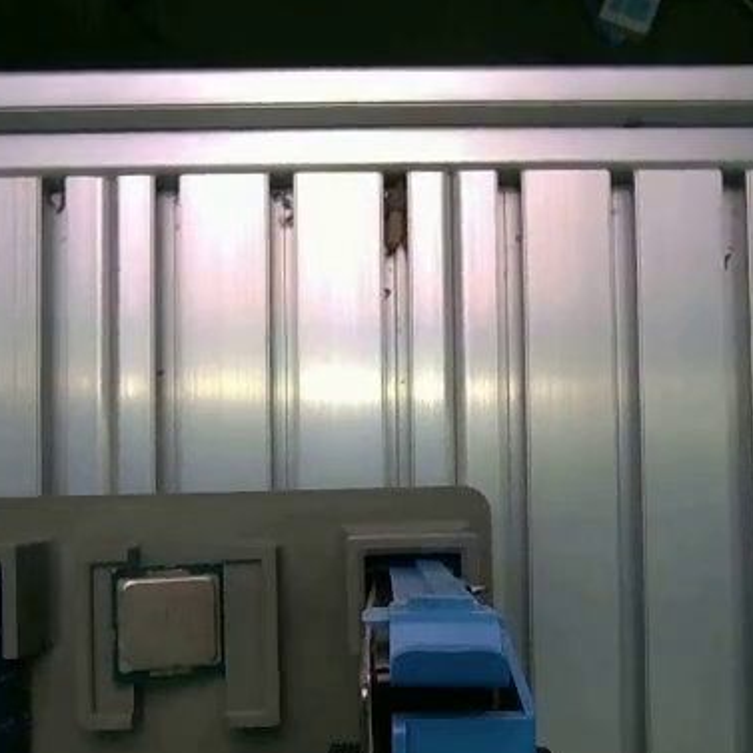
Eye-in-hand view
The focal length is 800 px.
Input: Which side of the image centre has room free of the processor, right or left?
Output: Right.
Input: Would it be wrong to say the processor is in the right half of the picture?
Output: Yes.
